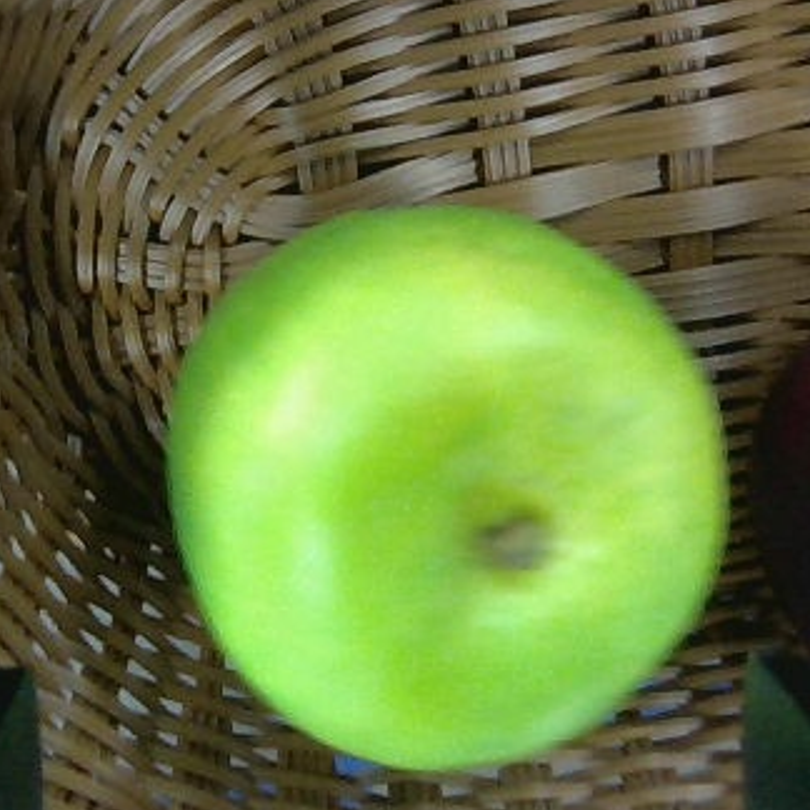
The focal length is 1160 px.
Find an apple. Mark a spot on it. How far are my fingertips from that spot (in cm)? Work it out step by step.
Where the fingertips would meet: at (383, 688), depth ~ 16.0 cm
Apple: at (478, 506), depth ~ 16.1 cm
Ahead = object depth - fingertip depth = 16.1 - 16.0 = 0.1 cm
Right of the fingertips ~ 1.3 cm
Down from the fingertips ~ -2.5 cm
Distance = sqrt(ahead**2 + right**2 + down**2) = sqrt(0.1**2 + 1.3**2 + (-2.5)**2) = 2.8 cm
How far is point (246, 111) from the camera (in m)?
0.208
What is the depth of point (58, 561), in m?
0.211
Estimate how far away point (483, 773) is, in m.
0.223
